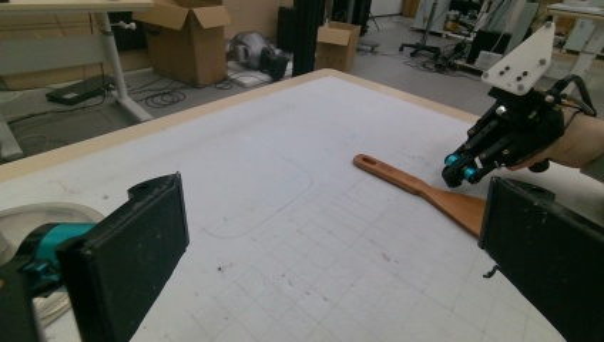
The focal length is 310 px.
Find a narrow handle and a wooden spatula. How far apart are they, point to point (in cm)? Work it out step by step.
Narrow handle: pixel (405, 181), depth ≈ 36.8 cm
Wooden spatula: pixel (462, 207), depth ≈ 34.1 cm
Difference across the image ≈ 6.1 cm
Depth difference = 36.8 - 34.1 = 2.7 cm
Straight-line distance = √(difference across the image² + depth difference²) = √(6.1² + 2.7²) = 6.7 cm
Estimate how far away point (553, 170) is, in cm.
43.9
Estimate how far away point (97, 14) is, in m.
1.602
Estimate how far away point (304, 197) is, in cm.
34.1
